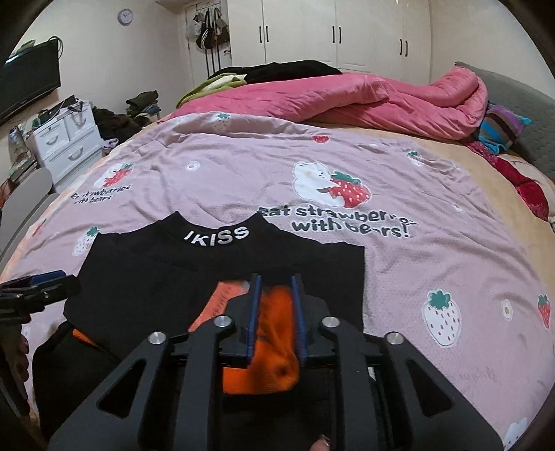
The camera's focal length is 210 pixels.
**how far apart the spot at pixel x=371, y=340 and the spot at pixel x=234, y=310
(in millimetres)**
The distance is about 58 mm.

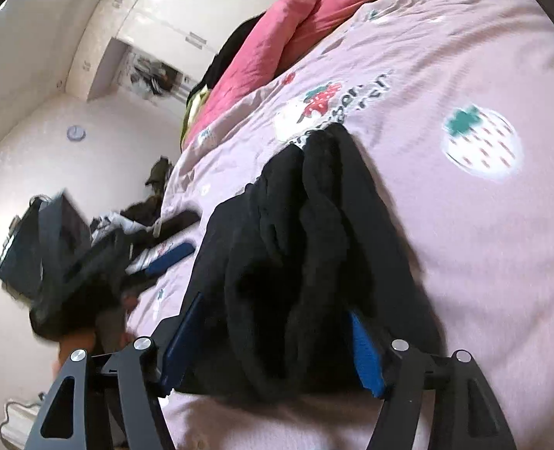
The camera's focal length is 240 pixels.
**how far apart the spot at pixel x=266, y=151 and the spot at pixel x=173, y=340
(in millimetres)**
The distance is about 370 mm.

